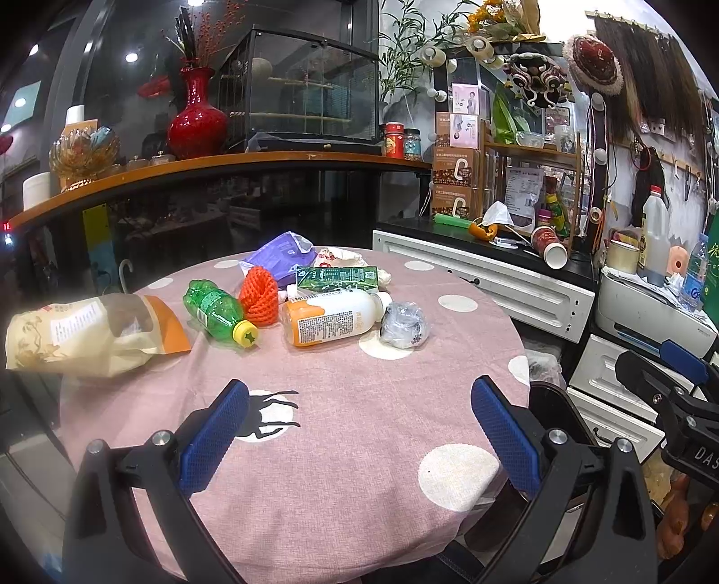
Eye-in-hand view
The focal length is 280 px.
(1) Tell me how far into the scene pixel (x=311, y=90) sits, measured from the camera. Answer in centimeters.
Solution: Approximately 89.9 cm
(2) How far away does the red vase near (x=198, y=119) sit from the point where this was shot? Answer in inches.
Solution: Approximately 26.1 in
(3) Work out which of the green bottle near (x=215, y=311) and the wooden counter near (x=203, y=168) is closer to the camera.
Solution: The green bottle
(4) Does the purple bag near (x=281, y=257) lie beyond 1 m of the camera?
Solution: No
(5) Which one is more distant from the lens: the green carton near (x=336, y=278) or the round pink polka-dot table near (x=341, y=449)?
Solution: The green carton
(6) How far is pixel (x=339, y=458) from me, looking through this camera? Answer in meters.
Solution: Approximately 0.199 m
